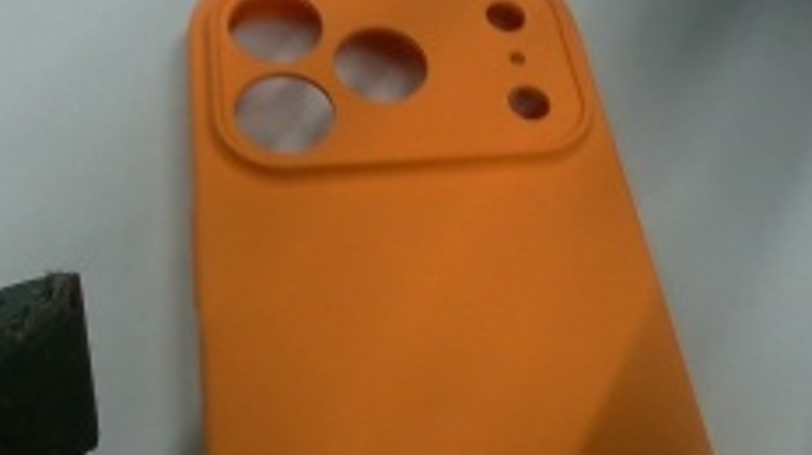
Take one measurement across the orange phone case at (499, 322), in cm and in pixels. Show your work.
Real size ≈ 7.4 cm
Opposite edges: (201, 339), (666, 314)
Apparent size = √((666 - 201)² + (339 - 314)²) = 466 px
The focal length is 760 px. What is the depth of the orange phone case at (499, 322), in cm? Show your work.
Depth = focal length × real size / apparent size = 760 × 7.4 / 466 = 12.1 cm
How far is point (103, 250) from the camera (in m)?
0.129
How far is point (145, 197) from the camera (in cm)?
13.5
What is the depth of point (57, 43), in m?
0.146
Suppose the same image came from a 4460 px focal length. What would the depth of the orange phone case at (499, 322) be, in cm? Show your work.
Depth = focal length × real size / apparent size = 4460 × 7.4 / 466 = 70.8 cm
